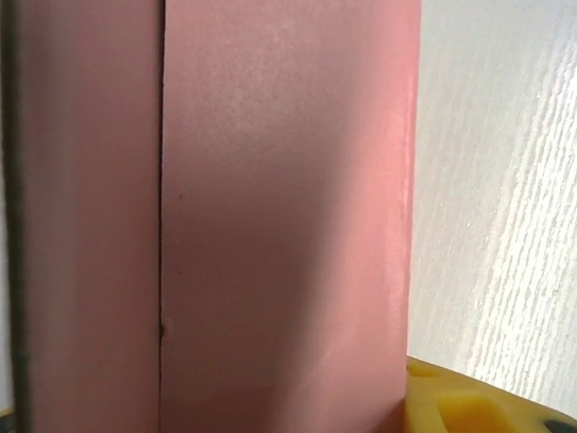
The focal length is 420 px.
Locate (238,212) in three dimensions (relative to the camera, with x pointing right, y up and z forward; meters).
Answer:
(-0.008, 0.001, 0.067)

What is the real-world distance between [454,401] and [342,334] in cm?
2.2

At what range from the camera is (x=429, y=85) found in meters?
0.15

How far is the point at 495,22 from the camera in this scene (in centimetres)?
15.1

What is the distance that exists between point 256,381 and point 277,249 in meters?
0.02

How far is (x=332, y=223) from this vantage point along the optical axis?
0.07 metres

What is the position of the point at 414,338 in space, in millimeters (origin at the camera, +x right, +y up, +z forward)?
(47, -46, 157)

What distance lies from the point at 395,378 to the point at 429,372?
1.6cm

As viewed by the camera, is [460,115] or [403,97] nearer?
[403,97]

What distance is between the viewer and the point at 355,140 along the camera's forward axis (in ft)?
0.22

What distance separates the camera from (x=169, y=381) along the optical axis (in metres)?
0.07

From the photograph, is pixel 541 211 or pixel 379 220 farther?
pixel 541 211

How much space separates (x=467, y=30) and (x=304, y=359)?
0.14 metres

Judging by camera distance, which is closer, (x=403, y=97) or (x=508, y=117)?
(x=403, y=97)

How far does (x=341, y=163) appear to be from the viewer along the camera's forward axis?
0.07 m

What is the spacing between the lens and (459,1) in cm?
15.3

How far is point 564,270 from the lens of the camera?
14.8cm

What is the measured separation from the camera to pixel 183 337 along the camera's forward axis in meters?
0.07

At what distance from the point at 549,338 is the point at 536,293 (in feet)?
0.06

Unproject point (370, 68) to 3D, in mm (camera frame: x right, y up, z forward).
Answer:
(13, 23, 66)

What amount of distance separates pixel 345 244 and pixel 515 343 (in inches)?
4.67
